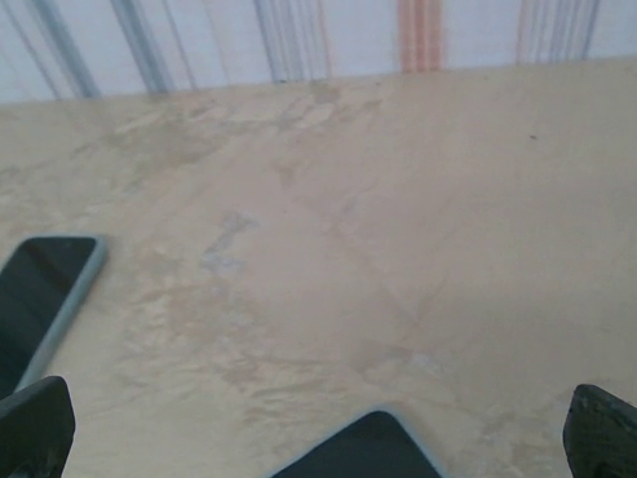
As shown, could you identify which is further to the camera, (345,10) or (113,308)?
(345,10)

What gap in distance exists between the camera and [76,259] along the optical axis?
360 mm

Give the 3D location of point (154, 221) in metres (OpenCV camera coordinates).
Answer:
(-0.127, -0.013, 0.392)

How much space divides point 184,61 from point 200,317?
296 millimetres

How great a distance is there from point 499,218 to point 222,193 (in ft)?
0.679

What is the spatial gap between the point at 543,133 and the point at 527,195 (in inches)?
2.81

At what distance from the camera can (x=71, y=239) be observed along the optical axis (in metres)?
0.375

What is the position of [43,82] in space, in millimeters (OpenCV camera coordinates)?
(-297, -170, 543)

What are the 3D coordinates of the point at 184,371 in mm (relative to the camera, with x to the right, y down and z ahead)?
(-79, 77, 297)

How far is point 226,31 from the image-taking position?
474mm

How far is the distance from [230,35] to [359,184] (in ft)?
0.689

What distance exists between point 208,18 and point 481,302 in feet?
1.162

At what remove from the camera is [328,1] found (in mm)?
441

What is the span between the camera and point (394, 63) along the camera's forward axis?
0.475 m

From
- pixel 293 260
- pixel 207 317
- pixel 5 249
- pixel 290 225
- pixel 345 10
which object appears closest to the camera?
pixel 207 317

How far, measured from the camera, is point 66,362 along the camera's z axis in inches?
12.38

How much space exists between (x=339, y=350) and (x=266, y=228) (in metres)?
0.116

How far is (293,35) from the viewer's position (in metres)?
0.468

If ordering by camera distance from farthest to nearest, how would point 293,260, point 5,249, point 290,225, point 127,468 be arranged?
point 5,249 → point 290,225 → point 293,260 → point 127,468

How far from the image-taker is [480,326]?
0.939 feet

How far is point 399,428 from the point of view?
245mm

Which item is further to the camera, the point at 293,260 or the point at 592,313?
the point at 293,260

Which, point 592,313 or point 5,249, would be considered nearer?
point 592,313
